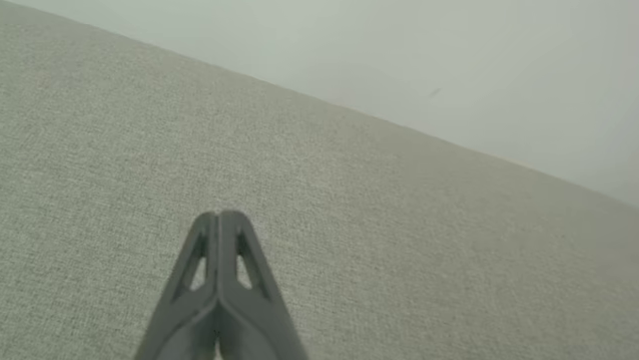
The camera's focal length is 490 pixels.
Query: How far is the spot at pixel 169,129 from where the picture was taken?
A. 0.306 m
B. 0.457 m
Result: A
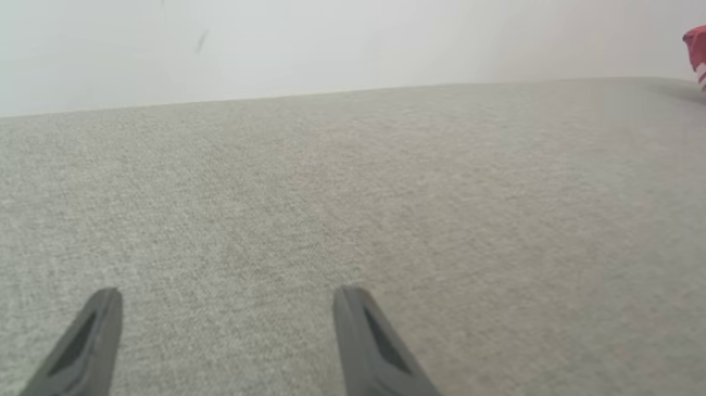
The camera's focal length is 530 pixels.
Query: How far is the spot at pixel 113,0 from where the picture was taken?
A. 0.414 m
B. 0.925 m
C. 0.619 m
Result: A
